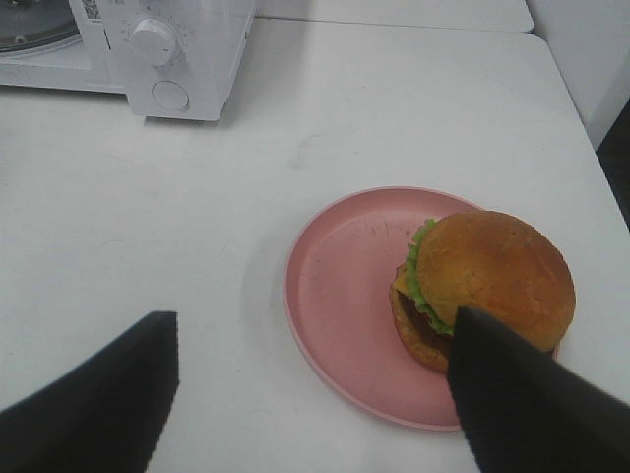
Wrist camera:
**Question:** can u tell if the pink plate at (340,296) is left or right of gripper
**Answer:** right

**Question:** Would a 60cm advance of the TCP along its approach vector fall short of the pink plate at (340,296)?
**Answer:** No

